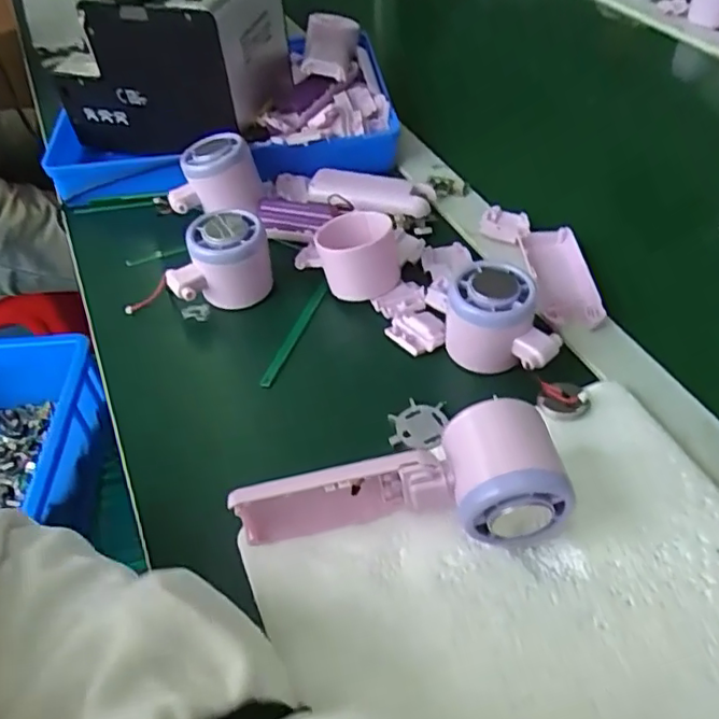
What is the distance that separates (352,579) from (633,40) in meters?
0.98

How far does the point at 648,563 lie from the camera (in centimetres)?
32.1

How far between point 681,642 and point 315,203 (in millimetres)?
397

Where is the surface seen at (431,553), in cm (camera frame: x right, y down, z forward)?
(3.7, 10.1, 33.1)

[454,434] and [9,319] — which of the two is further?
[9,319]

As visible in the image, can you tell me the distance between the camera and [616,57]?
1008mm

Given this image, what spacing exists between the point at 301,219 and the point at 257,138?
9.8 centimetres

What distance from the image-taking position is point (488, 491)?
298 millimetres

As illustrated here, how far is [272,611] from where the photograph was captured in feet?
1.03

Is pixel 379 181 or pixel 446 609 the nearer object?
pixel 446 609

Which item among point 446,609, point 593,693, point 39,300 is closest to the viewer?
point 593,693

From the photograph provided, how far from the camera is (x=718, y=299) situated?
3.327 feet

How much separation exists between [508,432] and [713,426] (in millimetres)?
154

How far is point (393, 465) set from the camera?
31.5 cm

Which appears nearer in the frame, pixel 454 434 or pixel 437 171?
pixel 454 434

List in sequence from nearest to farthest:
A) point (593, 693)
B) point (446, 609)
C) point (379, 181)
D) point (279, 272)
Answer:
1. point (593, 693)
2. point (446, 609)
3. point (279, 272)
4. point (379, 181)

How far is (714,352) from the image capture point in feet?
3.25

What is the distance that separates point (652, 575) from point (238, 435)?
29.8 centimetres

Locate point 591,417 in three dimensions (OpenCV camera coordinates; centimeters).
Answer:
(13.9, 3.4, 38.1)

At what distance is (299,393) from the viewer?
1.583ft

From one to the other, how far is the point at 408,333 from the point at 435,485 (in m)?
0.15

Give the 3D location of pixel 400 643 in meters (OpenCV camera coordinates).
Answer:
(0.020, 0.134, 0.301)

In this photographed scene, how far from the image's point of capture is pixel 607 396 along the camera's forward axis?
0.39 metres
